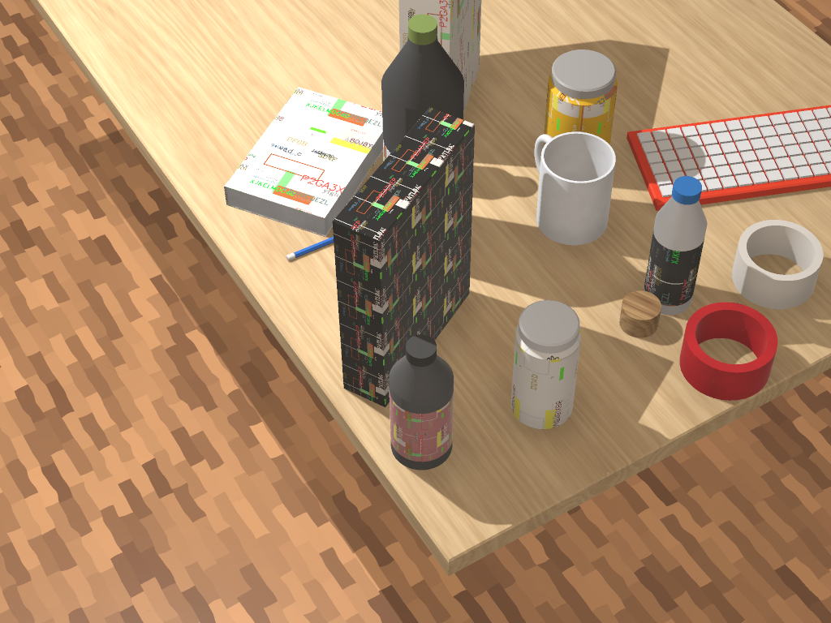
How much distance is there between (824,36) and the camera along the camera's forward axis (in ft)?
10.221

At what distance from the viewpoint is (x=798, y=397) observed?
98.68 inches

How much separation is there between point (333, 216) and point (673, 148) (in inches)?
16.86

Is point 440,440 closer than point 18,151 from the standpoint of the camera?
Yes

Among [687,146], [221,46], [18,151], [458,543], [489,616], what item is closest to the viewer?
[458,543]

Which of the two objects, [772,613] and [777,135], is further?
[772,613]

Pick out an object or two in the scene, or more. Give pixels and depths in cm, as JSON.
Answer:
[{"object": "bottle", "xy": [421, 406], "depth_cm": 148.1}]

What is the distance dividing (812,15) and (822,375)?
966 mm

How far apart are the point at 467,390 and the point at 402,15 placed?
1.421 ft

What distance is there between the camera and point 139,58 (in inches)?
78.57

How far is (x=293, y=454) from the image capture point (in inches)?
95.96

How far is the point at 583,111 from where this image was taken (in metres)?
1.749

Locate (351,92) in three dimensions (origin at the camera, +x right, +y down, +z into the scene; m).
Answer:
(-0.082, -0.281, 1.949)

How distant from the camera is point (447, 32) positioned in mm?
1715

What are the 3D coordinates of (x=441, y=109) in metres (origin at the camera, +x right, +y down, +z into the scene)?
(0.028, -0.211, 1.586)

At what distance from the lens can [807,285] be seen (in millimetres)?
1688

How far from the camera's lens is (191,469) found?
2420 millimetres

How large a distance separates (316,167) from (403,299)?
33.5 centimetres
